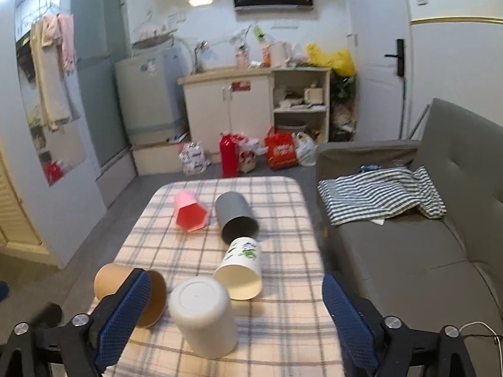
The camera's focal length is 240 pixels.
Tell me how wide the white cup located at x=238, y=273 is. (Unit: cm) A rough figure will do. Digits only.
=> 6
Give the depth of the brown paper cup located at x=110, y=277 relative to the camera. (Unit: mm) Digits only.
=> 295
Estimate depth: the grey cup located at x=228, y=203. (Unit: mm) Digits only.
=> 452
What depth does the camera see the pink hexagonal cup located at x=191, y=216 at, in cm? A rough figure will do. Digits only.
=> 48
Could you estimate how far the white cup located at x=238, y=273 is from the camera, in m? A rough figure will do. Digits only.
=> 0.32
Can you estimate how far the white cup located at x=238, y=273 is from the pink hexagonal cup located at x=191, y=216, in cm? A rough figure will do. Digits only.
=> 20
